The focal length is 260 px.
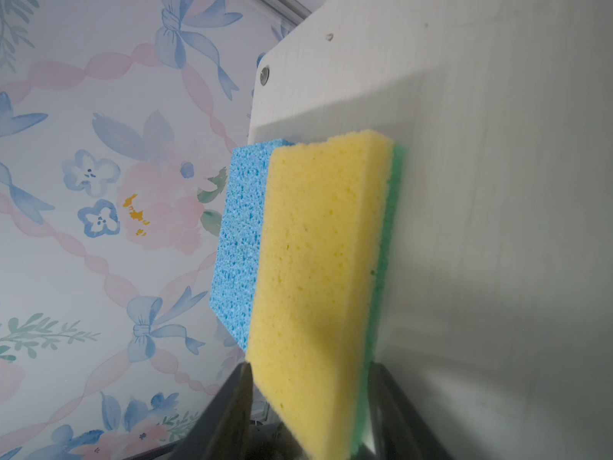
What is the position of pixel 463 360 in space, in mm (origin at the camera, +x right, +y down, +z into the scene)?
(48, 37, 77)

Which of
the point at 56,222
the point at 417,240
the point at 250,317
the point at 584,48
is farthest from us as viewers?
the point at 56,222

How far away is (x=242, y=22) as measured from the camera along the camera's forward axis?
528 millimetres

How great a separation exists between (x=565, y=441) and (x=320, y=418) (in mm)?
71

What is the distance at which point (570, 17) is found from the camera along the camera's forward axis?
2.49 inches

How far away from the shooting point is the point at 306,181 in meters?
0.12

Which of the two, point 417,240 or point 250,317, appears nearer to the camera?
point 417,240

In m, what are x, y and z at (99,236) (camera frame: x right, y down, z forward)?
(-0.363, 0.010, 0.461)

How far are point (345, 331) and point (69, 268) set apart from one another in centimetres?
54.7

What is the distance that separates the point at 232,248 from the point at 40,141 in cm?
42.8

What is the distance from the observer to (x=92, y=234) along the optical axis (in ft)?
1.49

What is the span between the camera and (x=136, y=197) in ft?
1.58

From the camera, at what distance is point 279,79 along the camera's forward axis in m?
0.19

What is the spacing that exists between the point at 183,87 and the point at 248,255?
468 mm

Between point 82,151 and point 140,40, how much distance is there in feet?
0.65

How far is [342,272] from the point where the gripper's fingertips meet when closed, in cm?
3.7

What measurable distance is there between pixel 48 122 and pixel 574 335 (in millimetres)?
592

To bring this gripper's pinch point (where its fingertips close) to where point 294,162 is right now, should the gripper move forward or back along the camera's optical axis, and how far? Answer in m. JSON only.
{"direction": "forward", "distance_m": 0.030}

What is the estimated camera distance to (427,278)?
88 millimetres

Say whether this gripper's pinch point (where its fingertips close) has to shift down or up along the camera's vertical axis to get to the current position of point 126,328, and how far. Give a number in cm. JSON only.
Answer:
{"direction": "down", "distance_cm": 13.2}

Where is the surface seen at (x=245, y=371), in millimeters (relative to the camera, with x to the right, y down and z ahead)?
(-21, 45, 89)

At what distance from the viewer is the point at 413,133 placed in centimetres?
9.6

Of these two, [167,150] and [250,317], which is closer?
[250,317]

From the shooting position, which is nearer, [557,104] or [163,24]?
[557,104]

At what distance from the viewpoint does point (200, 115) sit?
52.1 centimetres

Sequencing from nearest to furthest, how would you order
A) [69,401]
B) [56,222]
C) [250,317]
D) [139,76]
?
[250,317]
[56,222]
[139,76]
[69,401]

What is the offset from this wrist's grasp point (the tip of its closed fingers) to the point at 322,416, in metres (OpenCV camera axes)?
(0.003, 0.015, 0.002)
